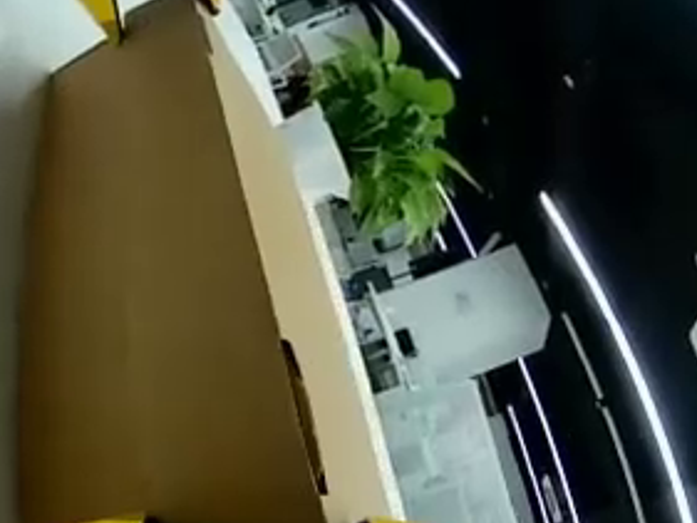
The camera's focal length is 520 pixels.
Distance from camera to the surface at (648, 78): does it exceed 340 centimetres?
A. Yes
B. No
B.
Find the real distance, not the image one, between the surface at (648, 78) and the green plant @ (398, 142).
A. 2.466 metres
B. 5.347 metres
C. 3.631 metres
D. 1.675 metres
A.
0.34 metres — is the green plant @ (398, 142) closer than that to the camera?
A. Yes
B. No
B.
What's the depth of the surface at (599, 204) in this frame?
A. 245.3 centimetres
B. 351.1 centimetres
B.
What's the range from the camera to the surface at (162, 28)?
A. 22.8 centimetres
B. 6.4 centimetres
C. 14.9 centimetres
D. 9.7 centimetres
A.
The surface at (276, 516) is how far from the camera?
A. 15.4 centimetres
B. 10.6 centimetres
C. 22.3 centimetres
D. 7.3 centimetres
B.
